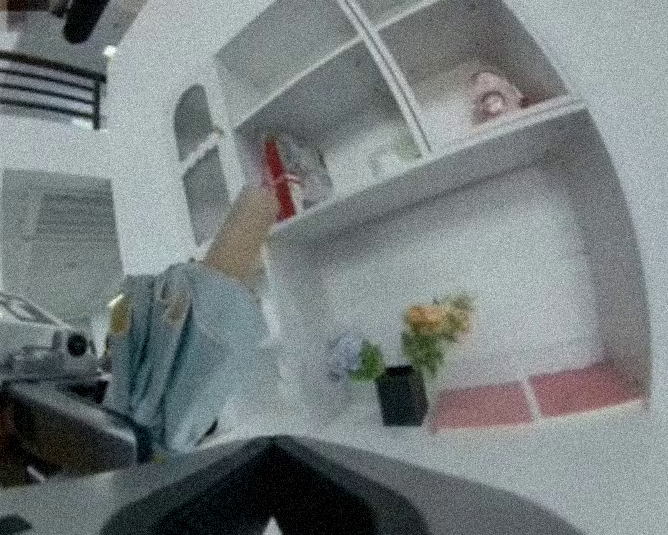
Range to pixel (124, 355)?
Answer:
10.0 cm
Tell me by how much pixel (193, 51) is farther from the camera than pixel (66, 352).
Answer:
94.1 cm
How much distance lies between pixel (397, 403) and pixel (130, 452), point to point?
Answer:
56.6 cm
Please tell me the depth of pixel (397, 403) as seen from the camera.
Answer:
55.8 cm
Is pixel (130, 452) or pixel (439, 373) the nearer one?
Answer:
pixel (130, 452)
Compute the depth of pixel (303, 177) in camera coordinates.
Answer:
68.5 cm
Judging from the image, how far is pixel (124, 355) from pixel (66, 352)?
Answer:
10.0 cm
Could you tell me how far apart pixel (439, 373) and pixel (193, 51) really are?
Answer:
168.4 cm
